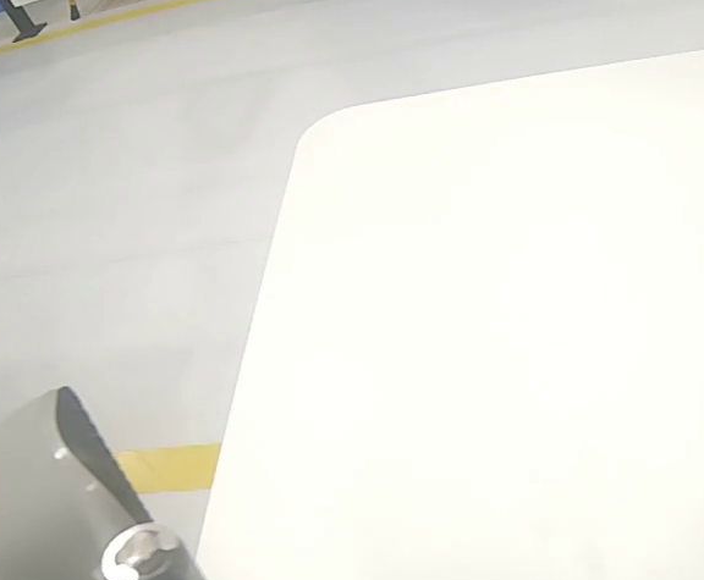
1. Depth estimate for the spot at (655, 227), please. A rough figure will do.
about 37 centimetres
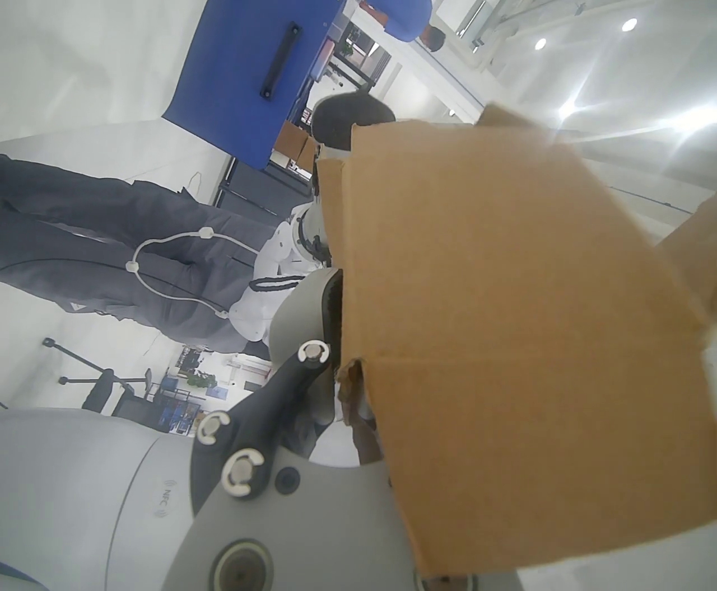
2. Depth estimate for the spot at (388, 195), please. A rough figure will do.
about 10 centimetres
